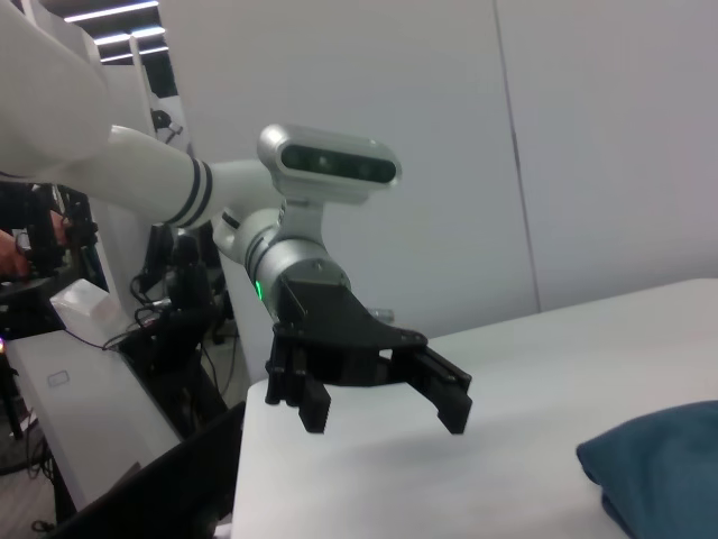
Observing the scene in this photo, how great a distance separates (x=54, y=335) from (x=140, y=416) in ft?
0.915

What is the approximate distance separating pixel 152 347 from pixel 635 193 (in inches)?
45.07

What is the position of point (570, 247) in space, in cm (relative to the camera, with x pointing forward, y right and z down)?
(89.5, 26.9, -3.3)

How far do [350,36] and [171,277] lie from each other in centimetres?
87.0

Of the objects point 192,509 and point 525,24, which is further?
point 525,24

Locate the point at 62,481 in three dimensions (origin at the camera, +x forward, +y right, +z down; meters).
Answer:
(1.755, -0.775, 0.534)

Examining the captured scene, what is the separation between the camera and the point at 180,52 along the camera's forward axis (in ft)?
2.704

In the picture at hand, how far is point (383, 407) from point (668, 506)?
297mm

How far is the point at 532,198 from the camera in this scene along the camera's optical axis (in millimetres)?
883

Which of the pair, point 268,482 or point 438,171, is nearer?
point 268,482

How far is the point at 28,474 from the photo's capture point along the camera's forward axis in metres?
2.394

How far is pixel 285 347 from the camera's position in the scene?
1.293 feet

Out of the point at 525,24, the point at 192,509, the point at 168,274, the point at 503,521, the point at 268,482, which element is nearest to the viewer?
the point at 503,521

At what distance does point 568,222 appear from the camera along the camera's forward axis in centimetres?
89.0

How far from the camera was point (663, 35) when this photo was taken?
86.3cm

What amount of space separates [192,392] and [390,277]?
85.8cm

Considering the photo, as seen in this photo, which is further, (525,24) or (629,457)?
(525,24)

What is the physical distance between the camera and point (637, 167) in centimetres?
88.4

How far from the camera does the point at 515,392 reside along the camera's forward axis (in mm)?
620

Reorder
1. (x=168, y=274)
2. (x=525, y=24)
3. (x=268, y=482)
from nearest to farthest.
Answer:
(x=268, y=482) < (x=525, y=24) < (x=168, y=274)

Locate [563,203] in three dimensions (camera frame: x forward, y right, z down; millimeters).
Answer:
(886, 257, -89)

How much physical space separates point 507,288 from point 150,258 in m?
1.004

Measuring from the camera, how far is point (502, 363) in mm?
696
